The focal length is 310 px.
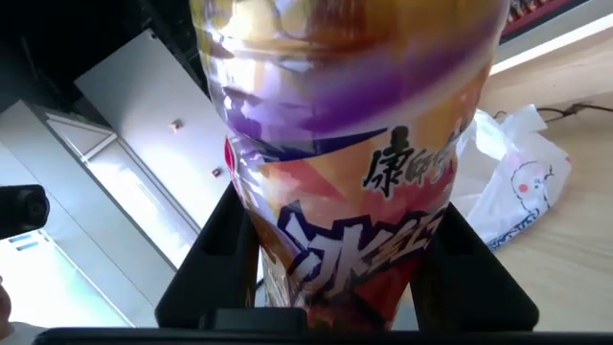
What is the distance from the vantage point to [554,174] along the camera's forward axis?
1.402 feet

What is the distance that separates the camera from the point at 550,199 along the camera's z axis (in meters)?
0.410

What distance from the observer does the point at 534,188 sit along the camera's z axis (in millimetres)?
407

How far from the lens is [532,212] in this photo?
40.5 centimetres
